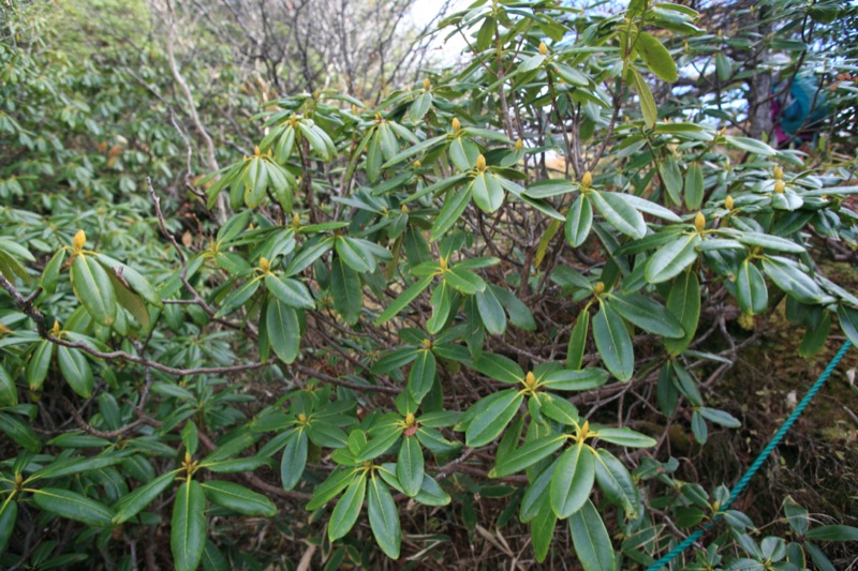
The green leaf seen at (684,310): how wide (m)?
0.043 meters
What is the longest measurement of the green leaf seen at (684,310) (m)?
0.112 meters
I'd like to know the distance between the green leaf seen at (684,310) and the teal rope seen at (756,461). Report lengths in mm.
328 millimeters
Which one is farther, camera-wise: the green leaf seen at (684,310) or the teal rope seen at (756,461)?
the teal rope
